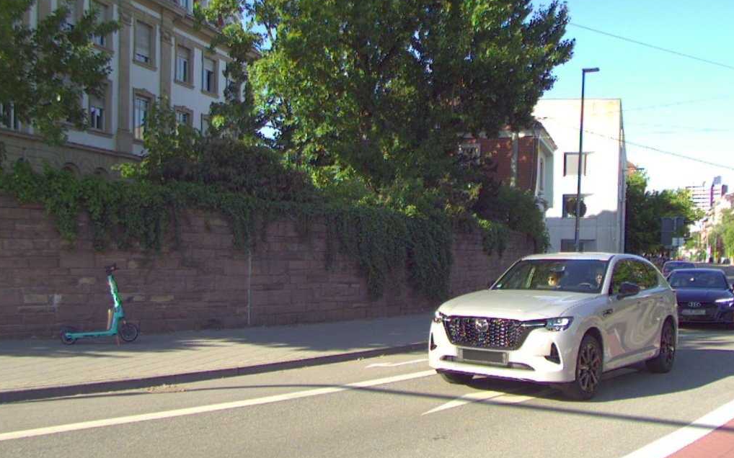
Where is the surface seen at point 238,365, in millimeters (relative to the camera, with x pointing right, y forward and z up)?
(-1798, 9782, -1830)

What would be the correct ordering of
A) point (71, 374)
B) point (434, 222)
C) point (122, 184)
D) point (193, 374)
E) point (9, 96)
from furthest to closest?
point (434, 222), point (122, 184), point (9, 96), point (193, 374), point (71, 374)

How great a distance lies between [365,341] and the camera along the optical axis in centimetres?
1247

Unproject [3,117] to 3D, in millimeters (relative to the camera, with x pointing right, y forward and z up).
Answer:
(-6278, 12045, 1858)

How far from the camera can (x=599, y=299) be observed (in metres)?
8.57

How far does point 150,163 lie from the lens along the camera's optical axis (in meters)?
16.7

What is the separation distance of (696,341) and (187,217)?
9.93 metres

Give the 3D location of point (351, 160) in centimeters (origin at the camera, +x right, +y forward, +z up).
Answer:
(-52, 2305, 212)

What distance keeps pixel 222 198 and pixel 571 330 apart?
7.60 m

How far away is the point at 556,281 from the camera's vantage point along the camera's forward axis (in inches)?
415

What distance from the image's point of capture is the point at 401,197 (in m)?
17.8

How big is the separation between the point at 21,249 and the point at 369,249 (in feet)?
24.9

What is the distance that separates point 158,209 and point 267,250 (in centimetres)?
258

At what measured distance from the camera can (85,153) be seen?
35918 millimetres

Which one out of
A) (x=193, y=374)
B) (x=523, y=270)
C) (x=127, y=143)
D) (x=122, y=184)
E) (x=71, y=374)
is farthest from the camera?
(x=127, y=143)

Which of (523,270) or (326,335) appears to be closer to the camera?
(523,270)

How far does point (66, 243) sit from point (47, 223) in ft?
1.42

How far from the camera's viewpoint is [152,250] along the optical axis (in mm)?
12582

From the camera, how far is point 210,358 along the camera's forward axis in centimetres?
1011

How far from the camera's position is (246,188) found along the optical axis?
46.4 ft

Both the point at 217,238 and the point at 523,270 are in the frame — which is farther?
the point at 217,238

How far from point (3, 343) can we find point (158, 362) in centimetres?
275

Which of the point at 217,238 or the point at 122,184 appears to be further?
the point at 217,238
